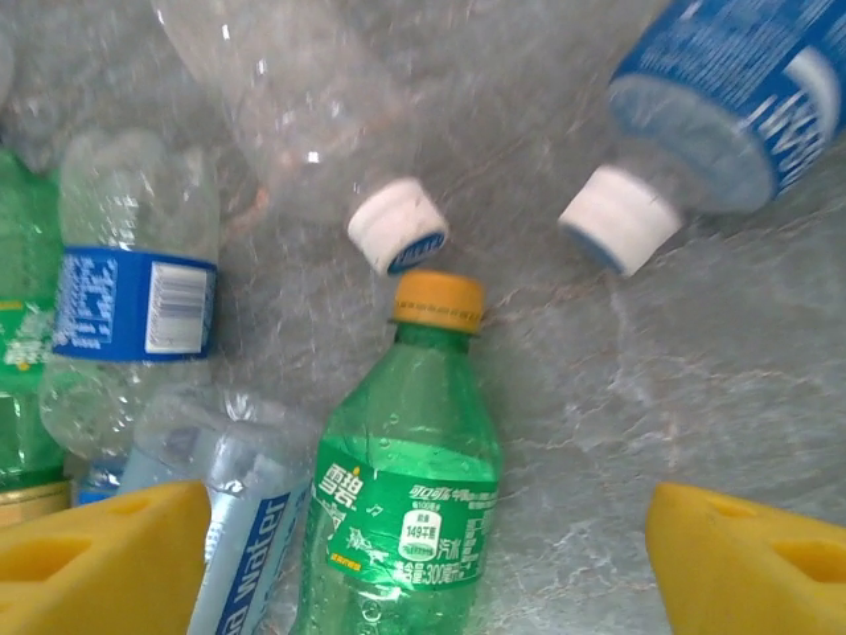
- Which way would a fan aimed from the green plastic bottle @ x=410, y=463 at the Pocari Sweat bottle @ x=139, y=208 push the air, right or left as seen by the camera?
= left
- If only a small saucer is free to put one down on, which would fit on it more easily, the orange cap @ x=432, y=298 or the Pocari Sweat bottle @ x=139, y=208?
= the orange cap
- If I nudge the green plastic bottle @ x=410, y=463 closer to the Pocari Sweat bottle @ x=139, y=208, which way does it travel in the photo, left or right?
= left
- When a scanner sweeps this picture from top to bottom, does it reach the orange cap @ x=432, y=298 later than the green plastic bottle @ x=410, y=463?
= no
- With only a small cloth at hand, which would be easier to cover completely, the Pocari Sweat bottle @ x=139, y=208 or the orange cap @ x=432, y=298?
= the orange cap
